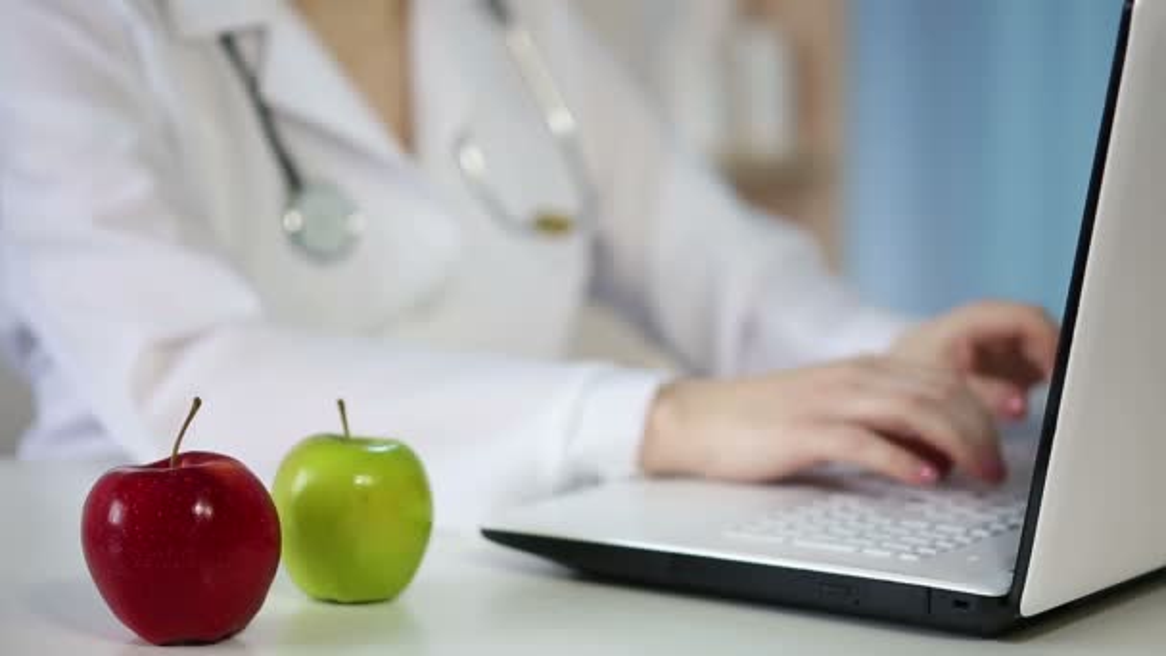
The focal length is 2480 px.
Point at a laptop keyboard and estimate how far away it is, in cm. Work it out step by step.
Position in the image: (888, 520)
Edge pixels: (727, 532), (1023, 513)
Apparent size = √((1023 − 727)² + (532 − 513)²) = 297 px
Real size ≈ 13.4 cm
Depth = focal length × real size ÷ apparent size = 2480 × 13.4 ÷ 297 = 111.9 cm
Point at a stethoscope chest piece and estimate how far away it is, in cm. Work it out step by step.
Position in the image: (323, 221)
Edge pixels: (292, 196), (353, 248)
Apparent size = √((353 − 292)² + (248 − 196)²) = 80 px
Real size ≈ 5.0 cm
Depth = focal length × real size ÷ apparent size = 2480 × 5.0 ÷ 80 = 155.0 cm
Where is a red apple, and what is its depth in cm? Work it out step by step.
Position in the image: (183, 545)
Edge pixels: (106, 474), (256, 612)
Apparent size = √((256 − 106)² + (612 − 474)²) = 204 px
Real size ≈ 8.0 cm
Depth = focal length × real size ÷ apparent size = 2480 × 8.0 ÷ 204 = 97.3 cm
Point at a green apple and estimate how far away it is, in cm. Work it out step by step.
Position in the image: (353, 515)
Edge pixels: (338, 401), (363, 601)
Apparent size = √((363 − 338)² + (601 − 401)²) = 202 px
Real size ≈ 8.5 cm
Depth = focal length × real size ÷ apparent size = 2480 × 8.5 ÷ 202 = 104.4 cm
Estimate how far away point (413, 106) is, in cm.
169.5
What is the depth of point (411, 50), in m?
1.699
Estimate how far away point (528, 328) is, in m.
1.710
